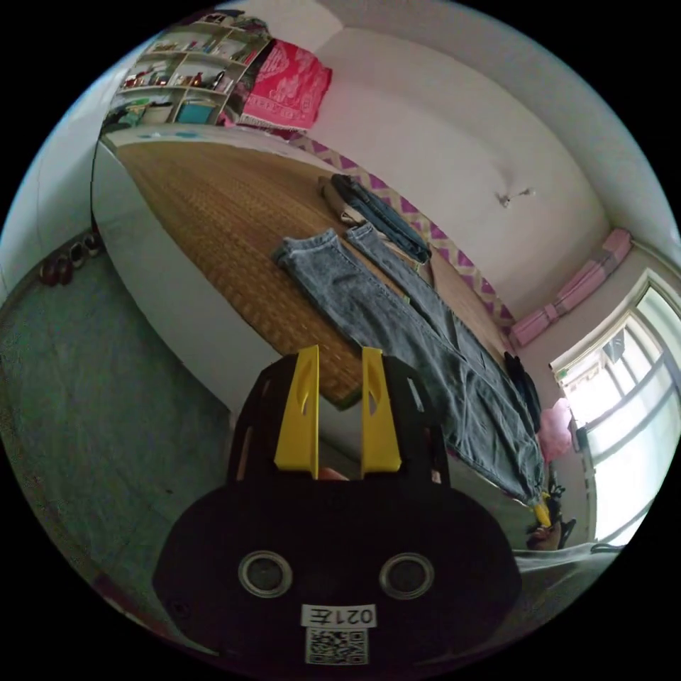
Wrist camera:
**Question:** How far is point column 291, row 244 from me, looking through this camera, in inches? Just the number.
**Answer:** 10.3

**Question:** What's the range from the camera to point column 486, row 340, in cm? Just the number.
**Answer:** 97.8

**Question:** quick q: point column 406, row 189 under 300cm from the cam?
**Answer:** Yes.

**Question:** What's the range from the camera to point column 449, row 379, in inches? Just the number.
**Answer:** 16.0

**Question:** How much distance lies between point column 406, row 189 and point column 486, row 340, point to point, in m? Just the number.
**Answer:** 1.946

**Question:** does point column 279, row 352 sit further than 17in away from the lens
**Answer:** No.

